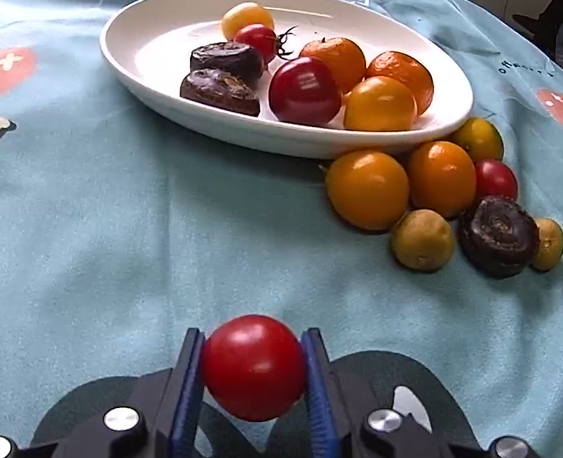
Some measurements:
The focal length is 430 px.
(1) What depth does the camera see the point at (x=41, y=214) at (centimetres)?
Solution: 16.7 cm
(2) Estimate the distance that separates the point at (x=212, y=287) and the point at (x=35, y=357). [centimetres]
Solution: 7.3 cm
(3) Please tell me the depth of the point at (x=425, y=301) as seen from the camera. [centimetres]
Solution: 17.6 cm
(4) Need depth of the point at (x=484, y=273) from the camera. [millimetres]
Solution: 193 mm
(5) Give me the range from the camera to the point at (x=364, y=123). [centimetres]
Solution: 22.1 cm
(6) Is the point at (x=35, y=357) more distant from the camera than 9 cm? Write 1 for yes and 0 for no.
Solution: 1
